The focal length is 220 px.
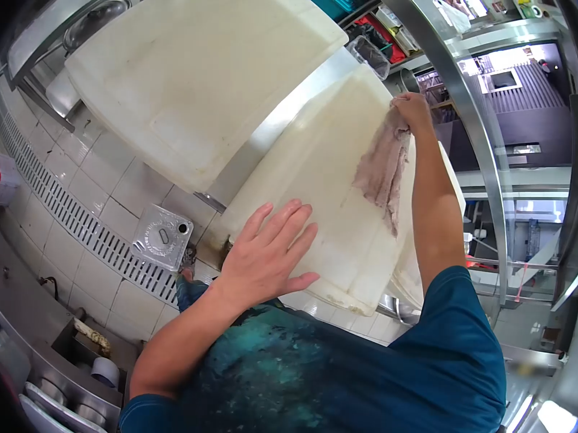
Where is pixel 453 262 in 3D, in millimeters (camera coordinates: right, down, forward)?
(238, 68, 254)

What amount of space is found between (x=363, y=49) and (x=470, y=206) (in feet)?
11.29

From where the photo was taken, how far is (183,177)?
244 mm

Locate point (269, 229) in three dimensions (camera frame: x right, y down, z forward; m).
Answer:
(-0.023, 0.016, 0.268)

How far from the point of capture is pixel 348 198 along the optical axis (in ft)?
1.16

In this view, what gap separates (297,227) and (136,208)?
1103 millimetres

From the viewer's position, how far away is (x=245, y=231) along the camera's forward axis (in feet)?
0.87

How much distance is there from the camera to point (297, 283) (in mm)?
299

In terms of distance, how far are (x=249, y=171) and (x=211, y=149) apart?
0.24 meters

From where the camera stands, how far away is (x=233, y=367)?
0.22 meters

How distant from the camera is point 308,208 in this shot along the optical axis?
0.29 m

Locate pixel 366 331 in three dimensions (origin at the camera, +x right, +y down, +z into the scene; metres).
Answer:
(0.761, 1.160, 1.919)

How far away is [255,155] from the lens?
0.50 m

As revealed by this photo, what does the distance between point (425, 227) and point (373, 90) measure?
297 mm

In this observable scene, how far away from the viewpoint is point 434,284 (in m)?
0.24

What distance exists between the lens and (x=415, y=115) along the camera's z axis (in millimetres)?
339
